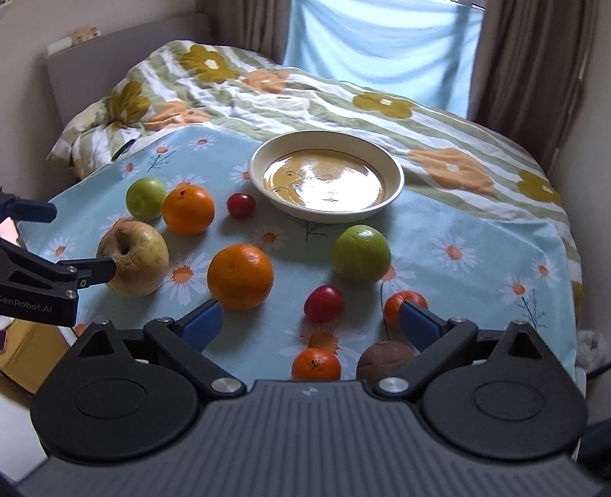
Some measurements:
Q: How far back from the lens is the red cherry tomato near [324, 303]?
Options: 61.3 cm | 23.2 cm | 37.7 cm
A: 23.2 cm
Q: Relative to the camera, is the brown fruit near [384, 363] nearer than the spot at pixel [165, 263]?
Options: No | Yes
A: Yes
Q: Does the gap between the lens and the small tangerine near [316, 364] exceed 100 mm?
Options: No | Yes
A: Yes
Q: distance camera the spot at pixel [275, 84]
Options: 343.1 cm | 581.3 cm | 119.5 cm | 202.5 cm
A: 119.5 cm
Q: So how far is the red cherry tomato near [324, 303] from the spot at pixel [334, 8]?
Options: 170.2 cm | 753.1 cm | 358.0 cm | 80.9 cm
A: 170.2 cm
